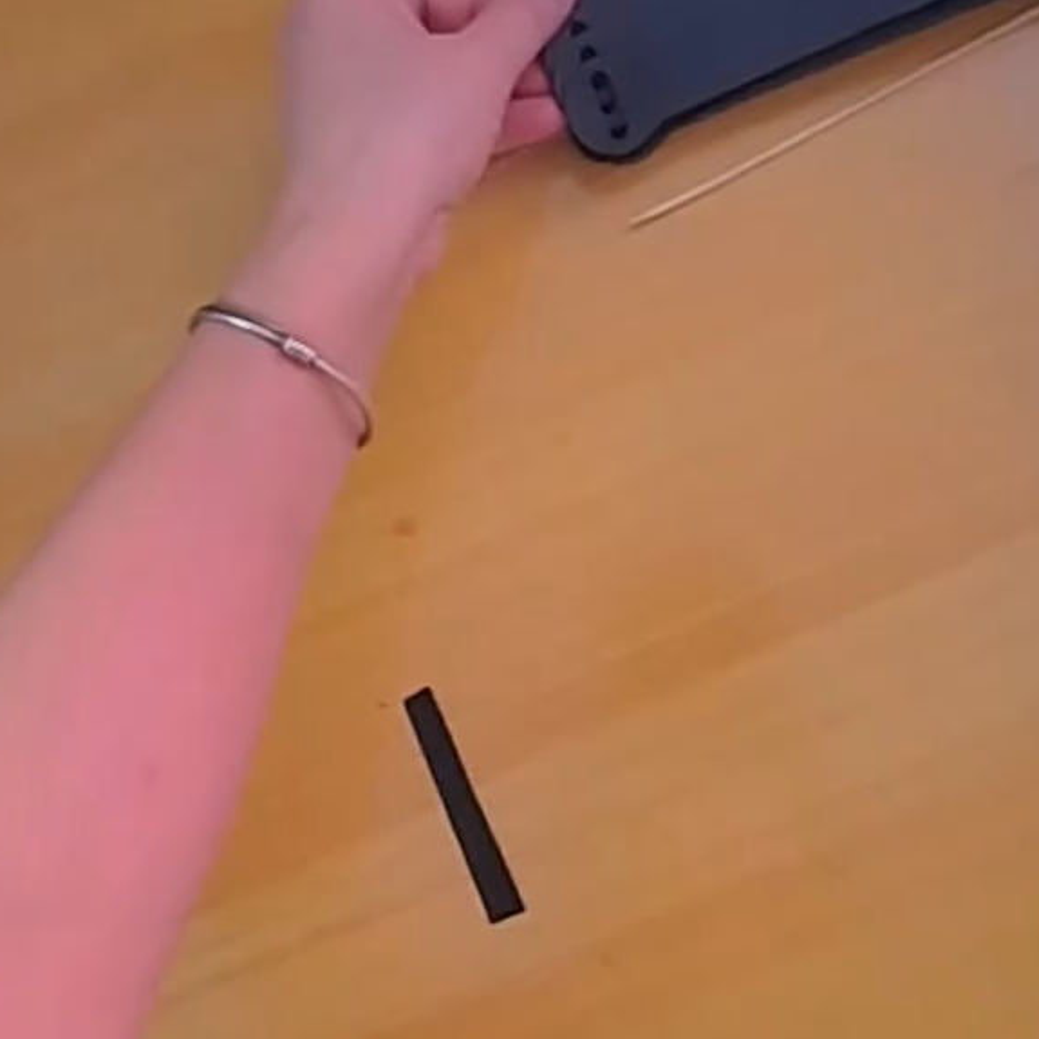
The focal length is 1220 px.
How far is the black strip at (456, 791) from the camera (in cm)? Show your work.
Edges: (413, 691), (509, 921)
Real size ≈ 7.5 cm
Apparent size = sqrt((509 - 413)^2 + (921 - 691)^2) = 249 px
Depth = focal length * real size / apparent size = 1220 * 7.5 / 249 = 36.7 cm
